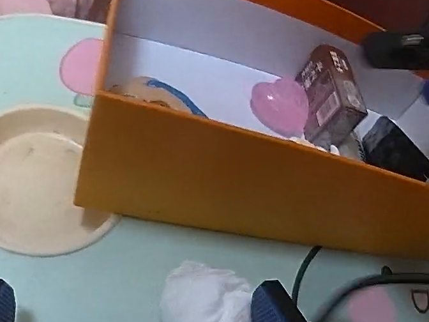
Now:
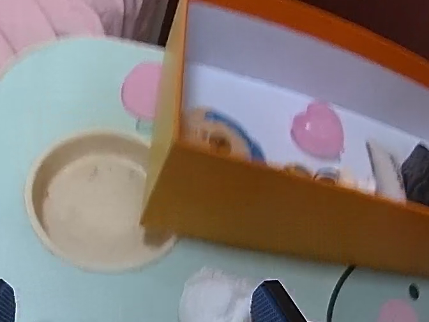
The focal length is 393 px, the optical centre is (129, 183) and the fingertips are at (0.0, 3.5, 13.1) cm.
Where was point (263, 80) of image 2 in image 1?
[215, 54]
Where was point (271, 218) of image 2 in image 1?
[219, 189]
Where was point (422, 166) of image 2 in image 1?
[387, 133]
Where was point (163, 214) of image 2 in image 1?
[99, 192]
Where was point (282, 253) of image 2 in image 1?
[237, 234]
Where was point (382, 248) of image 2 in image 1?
[349, 227]
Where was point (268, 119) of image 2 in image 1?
[219, 93]
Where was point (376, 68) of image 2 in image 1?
[331, 37]
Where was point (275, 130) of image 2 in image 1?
[227, 104]
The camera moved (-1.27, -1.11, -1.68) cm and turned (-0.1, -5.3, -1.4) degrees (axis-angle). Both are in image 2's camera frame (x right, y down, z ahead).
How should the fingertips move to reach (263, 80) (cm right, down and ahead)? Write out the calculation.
Match in image 1: (215, 54)
Lens distortion: large, but it has little effect on this depth
Without the rotation = (215, 54) rotated by (0.1, 5.3, 1.4) degrees = (257, 53)
Shift in y = 53 - 80 = -27 px
Pixels from centre = 53 - 183 = -130 px
Depth = (focal length × move down - pixels from centre × move ahead) / shift = (393 × (-1.11) - (-130) × (-1.68)) / (-27) = (-436.23 - 218.4) / (-27) = -654.63 / (-27) = 24.2 cm
Right of the camera ≈ 8.9 cm
Down from the camera ≈ -6.8 cm
From the fingertips = (right, down, depth) - fingertips = (8.9, -6.8, 24.2) - (0.0, 3.5, 13.1) = (8.9, -10.3, 11.1) cm
Is that point where the fingertips would close? no
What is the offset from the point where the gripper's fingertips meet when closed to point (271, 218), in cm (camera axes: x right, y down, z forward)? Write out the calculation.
Match in image 1: (219, 189)
Lens distortion: small
Without the rotation = (219, 189) rotated by (0.1, 5.3, 1.4) degrees = (258, 191)
Shift in y = 191 - 218 = -27 px
Pixels from centre = 191 - 183 = 8 px
Depth = (focal length × move down - pixels from centre × move ahead) / shift = (393 × (-1.11) - 8 × (-1.68)) / (-27) = (-436.23 - (-13.44)) / (-27) = -422.79 / (-27) = 15.7 cm
Right of the camera ≈ 6.0 cm
Down from the camera ≈ 1.4 cm
From the fingertips = (right, down, depth) - fingertips = (6.0, 1.4, 15.7) - (0.0, 3.5, 13.1) = (6.0, -2.1, 2.6) cm
Is that point where the fingertips would close? no
